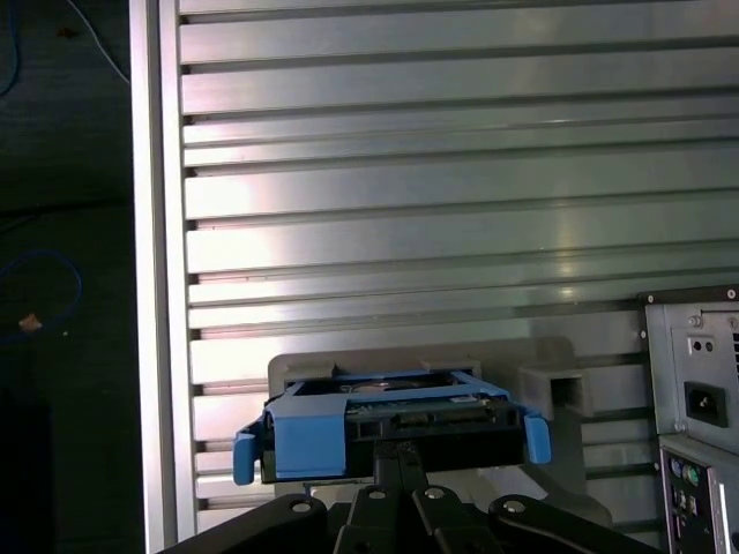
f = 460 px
**What's farther from the viewpoint: the case at (693, 392) or the disk at (393, 421)?
[A] the disk [B] the case**
B

**What's the z-distance of the table slats at (439, 173) from the camera?
[A] 7.4 cm [B] 15.8 cm [C] 33.7 cm [D] 3.4 cm**
C

**what is distance of the spot at pixel (52, 449) to the camera
[A] 107.9 cm [B] 50.3 cm [C] 23.4 cm [D] 231.7 cm**
A

**Which is further into the scene, the spot at pixel (577, 387) or the spot at pixel (472, 261)?
[A] the spot at pixel (577, 387) [B] the spot at pixel (472, 261)**
B

**Range to the spot at pixel (292, 351)?
[A] 21.8 cm [B] 48.4 cm [C] 72.1 cm [D] 32.5 cm**
D

**From the camera, how far is the spot at pixel (701, 188)?
[A] 21.9 cm [B] 14.0 cm [C] 34.3 cm**
C

